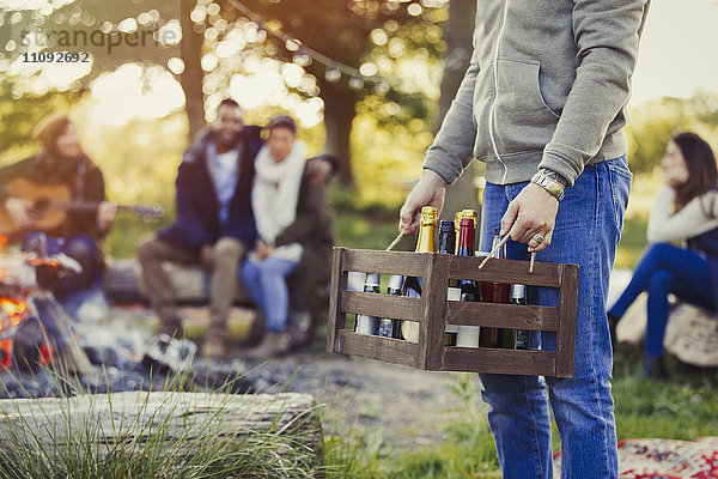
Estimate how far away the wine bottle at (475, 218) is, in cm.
189.5
